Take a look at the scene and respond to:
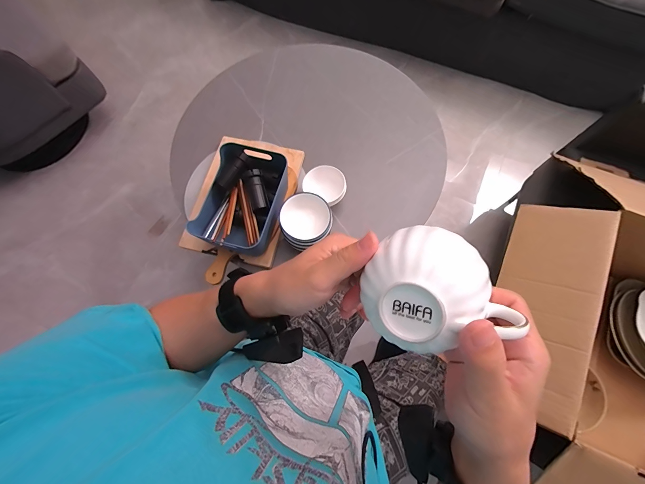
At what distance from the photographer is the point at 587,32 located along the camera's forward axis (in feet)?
3.71

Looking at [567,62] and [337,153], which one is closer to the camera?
[337,153]

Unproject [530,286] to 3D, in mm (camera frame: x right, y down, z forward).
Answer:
(372, 81, 517)

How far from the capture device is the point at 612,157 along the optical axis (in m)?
0.82

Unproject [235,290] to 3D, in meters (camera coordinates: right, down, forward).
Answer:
(-0.081, 0.046, 0.273)

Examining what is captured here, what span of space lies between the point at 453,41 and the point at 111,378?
168.2 centimetres

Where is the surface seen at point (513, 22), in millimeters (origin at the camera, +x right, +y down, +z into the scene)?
(775, -891, 1176)

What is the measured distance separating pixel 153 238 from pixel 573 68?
194.0cm

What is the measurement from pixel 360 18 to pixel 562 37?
85.7 cm

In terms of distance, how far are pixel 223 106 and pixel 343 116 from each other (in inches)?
14.14

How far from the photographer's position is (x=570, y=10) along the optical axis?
109.4cm

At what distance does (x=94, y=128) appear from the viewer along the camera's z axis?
133.6 centimetres

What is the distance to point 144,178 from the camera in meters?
1.33

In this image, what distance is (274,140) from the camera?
849mm

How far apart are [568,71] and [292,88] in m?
1.24

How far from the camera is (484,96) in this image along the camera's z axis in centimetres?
148.0

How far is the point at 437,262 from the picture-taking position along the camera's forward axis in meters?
0.18

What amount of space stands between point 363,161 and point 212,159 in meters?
0.42

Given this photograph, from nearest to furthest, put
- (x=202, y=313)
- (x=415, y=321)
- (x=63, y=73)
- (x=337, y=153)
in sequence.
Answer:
(x=415, y=321) < (x=202, y=313) < (x=337, y=153) < (x=63, y=73)

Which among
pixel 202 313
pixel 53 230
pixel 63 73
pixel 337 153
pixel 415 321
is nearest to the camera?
pixel 415 321

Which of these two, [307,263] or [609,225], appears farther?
[609,225]

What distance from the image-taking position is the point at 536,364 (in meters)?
0.18

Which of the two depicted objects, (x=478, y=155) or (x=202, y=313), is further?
(x=478, y=155)
